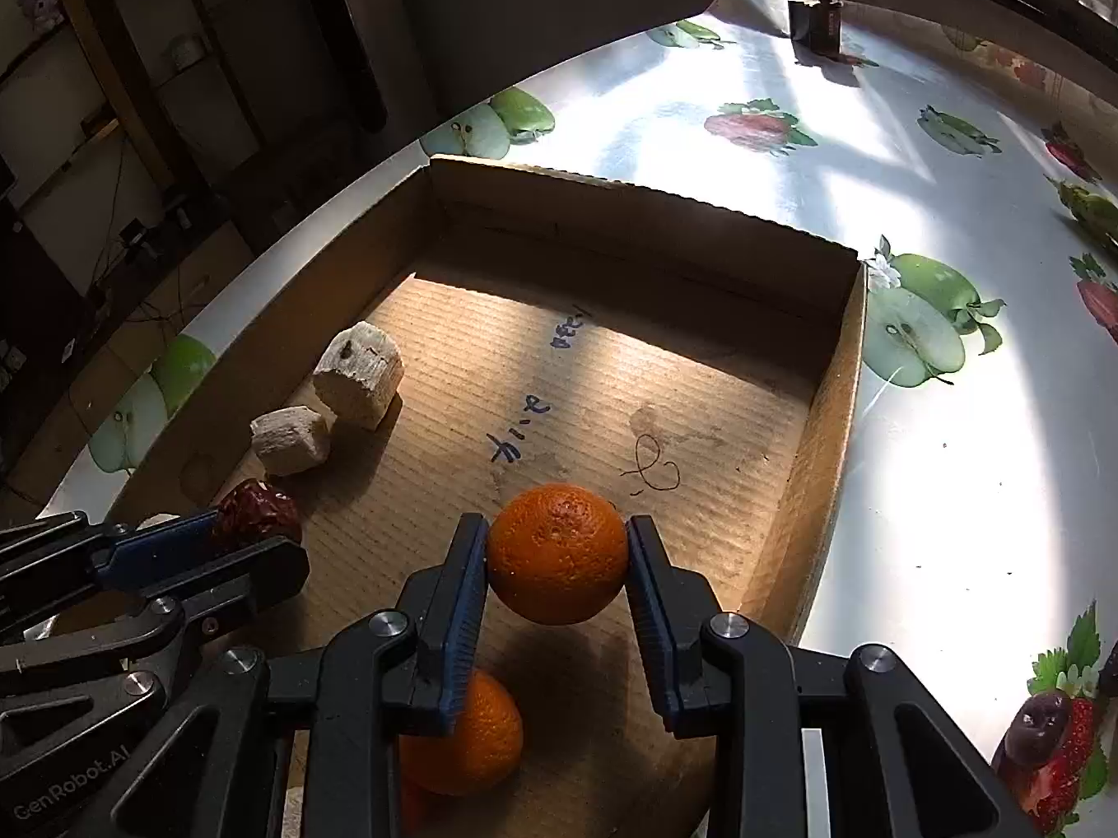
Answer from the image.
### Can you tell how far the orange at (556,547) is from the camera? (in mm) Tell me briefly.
The orange at (556,547) is at a depth of 103 millimeters.

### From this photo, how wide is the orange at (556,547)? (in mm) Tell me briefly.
The true width of the orange at (556,547) is 31 millimeters.

